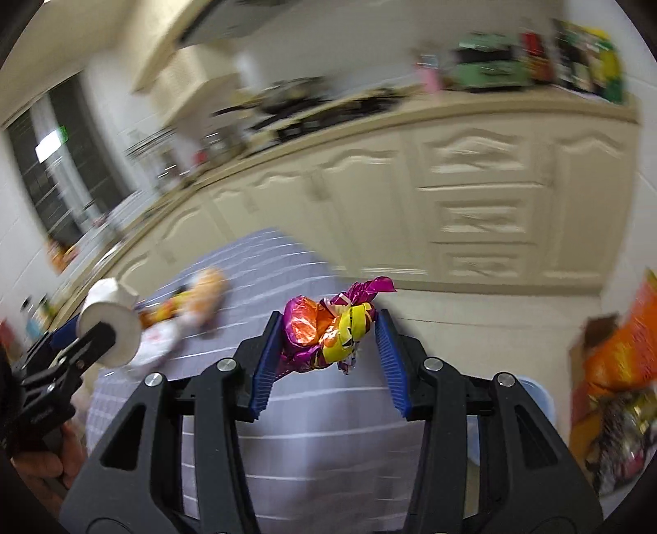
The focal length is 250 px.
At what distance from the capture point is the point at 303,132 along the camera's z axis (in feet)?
3.071

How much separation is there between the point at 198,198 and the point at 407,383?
156.4 centimetres

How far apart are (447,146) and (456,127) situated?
68 mm

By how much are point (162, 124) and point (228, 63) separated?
0.765 m

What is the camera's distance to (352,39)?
92.5 cm

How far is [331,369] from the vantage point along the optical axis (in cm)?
21.0

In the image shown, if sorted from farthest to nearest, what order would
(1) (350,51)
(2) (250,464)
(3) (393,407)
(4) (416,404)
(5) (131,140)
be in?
(5) (131,140), (1) (350,51), (3) (393,407), (2) (250,464), (4) (416,404)

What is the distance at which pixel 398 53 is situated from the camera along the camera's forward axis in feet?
2.932

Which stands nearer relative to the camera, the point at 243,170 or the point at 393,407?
the point at 393,407

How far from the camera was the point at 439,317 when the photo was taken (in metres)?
0.982

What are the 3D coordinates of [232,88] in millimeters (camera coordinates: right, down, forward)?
(-679, -1147, 1396)

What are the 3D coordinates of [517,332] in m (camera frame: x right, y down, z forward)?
(0.729, 0.306, 0.757)

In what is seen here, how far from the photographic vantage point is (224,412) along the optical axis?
2.25 inches

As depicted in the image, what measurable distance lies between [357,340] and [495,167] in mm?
738

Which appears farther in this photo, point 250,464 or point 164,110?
point 164,110

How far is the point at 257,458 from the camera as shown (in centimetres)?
15.5

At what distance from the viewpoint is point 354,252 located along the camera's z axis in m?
1.132
